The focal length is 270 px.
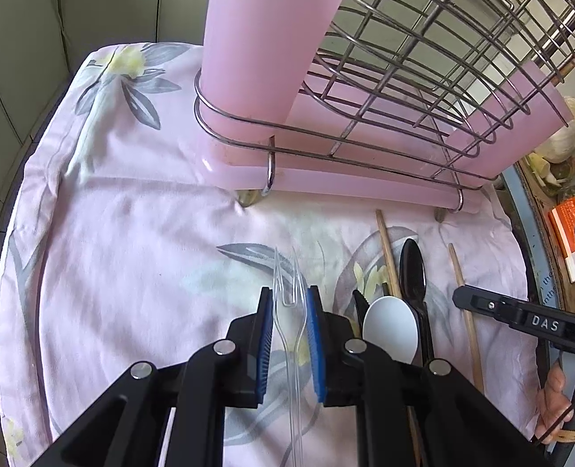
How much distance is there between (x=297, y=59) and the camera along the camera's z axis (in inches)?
4.20

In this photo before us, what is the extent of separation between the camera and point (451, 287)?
20.3 centimetres

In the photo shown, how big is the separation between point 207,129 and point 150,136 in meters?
0.061

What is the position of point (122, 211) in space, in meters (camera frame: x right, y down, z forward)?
(-0.104, -0.013, 0.150)

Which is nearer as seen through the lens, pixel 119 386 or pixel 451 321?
pixel 119 386

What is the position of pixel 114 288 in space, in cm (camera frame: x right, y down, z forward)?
(-9.8, 3.1, 13.0)

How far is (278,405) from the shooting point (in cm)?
13.5

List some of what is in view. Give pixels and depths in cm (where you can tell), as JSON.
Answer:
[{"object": "clear plastic fork", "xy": [286, 293]}, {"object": "pink flowered cloth", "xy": [128, 236], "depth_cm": 14.6}, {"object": "pink cup", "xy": [275, 22], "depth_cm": 8.3}, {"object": "pink drip tray", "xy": [337, 182], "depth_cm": 17.2}, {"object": "wooden chopstick", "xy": [388, 253], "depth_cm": 19.2}, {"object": "dish rack", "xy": [404, 36]}]

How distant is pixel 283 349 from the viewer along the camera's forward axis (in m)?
0.149

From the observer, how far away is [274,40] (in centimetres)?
9.2

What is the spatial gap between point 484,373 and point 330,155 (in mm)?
240

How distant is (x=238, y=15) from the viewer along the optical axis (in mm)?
81

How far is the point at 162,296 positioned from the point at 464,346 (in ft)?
0.775

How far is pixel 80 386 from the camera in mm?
99

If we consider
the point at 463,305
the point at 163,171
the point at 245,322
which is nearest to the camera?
the point at 245,322

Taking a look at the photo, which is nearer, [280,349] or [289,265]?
[280,349]

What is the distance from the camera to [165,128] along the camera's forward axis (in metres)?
0.180

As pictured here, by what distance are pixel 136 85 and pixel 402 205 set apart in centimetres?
25.2
